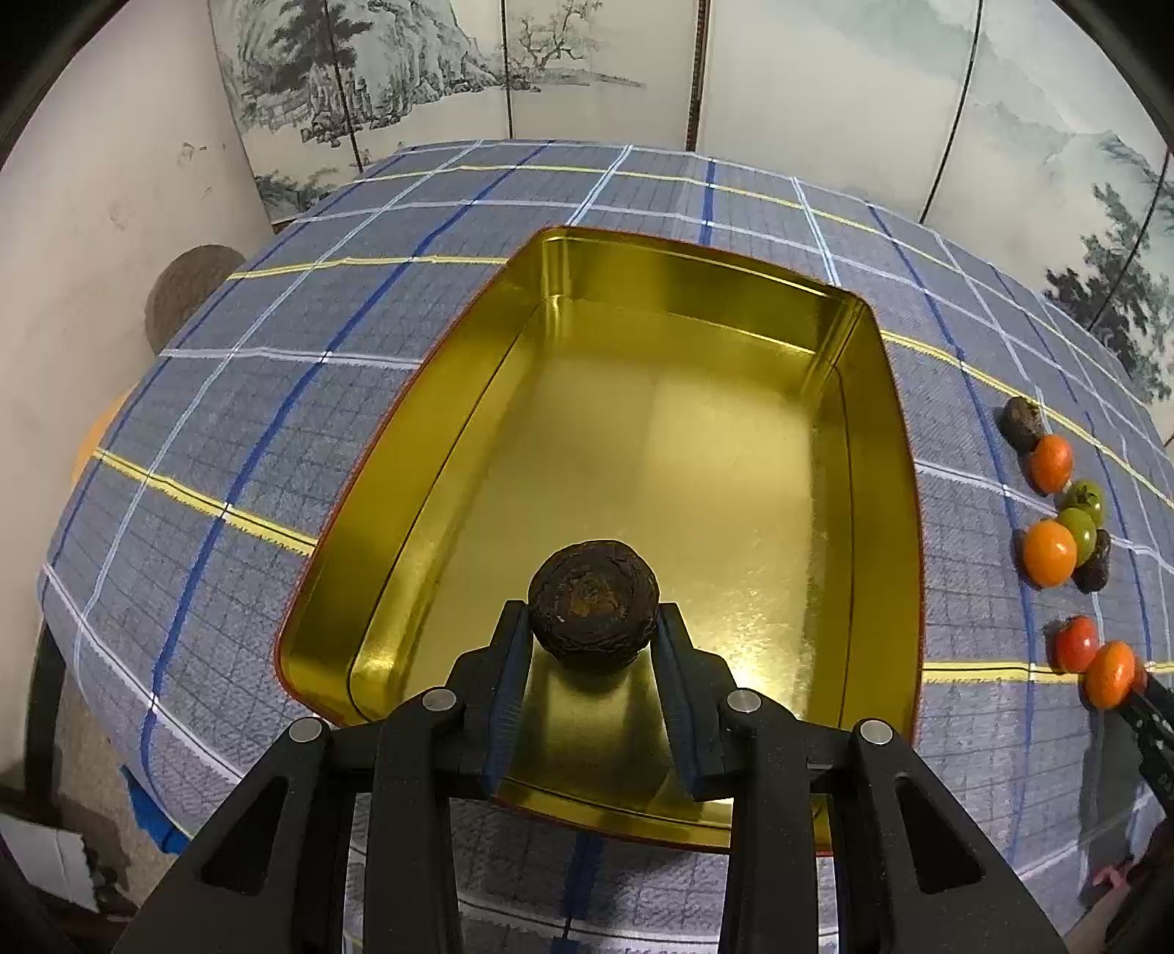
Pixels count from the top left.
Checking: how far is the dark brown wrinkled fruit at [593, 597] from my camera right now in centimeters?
11.0 centimetres
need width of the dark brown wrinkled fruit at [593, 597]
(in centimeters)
3.4 centimetres
